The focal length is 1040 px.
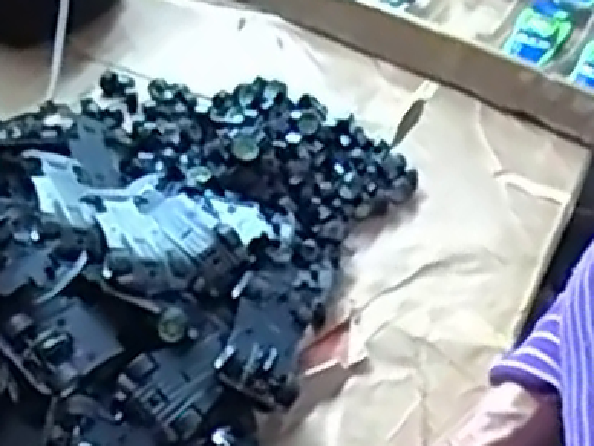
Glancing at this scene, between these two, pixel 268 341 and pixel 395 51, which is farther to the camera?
pixel 395 51

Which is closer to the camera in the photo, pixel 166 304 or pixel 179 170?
pixel 166 304

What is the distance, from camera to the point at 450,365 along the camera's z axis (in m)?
0.78

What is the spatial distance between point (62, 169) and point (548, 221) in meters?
0.42

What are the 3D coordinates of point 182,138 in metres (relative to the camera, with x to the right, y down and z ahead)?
(-0.098, -0.072, 0.884)

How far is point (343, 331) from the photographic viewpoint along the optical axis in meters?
0.79

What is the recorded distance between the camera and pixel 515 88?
3.361 ft

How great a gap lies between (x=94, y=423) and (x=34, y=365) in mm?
53

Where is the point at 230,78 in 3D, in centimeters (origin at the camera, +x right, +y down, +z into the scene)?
(-6.5, -14.0, 99.9)

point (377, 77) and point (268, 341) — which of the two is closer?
point (268, 341)

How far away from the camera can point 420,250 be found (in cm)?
87.3

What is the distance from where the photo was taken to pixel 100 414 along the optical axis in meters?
0.65

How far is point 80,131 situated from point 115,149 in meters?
0.04

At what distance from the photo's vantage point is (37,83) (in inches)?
39.85

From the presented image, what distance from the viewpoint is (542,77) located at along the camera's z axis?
1016mm

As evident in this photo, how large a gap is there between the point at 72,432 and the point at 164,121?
0.38 metres

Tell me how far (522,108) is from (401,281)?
26.6 centimetres

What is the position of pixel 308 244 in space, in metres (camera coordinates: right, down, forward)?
(0.009, 0.017, 0.830)

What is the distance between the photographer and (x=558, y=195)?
37.01 inches

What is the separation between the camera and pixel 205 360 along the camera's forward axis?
71.8 centimetres

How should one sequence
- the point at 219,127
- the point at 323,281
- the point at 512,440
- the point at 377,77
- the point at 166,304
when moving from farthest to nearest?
the point at 377,77 > the point at 219,127 > the point at 323,281 > the point at 166,304 > the point at 512,440

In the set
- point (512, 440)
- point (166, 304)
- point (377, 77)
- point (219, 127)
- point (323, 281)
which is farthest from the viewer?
point (377, 77)

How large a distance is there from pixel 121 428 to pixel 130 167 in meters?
0.28
